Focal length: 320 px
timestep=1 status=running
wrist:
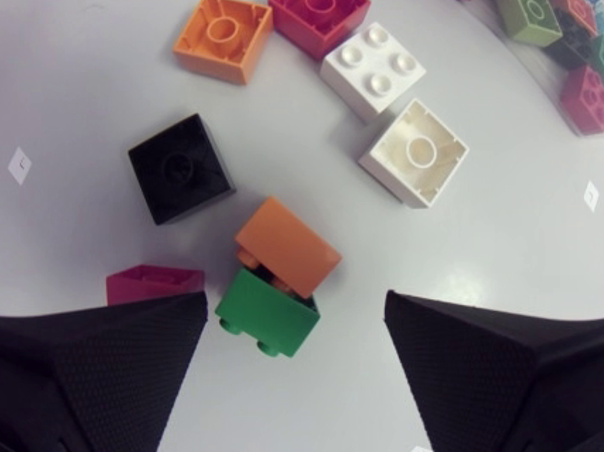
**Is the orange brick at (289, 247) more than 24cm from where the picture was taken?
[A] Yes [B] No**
B

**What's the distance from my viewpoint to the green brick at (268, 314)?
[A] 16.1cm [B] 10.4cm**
B

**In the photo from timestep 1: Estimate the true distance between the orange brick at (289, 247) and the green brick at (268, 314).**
2.3cm

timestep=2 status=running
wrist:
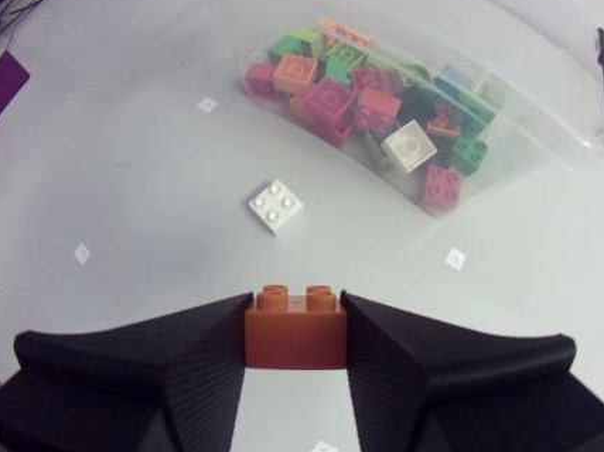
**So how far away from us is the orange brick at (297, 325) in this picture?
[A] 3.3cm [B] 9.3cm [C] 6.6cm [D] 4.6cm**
B

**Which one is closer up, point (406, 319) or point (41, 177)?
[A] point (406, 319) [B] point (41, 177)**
A

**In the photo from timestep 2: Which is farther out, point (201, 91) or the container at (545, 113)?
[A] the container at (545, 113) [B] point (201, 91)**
B

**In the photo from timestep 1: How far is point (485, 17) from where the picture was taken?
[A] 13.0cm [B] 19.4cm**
A

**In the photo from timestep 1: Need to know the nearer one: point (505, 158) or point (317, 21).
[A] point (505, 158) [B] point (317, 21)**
B

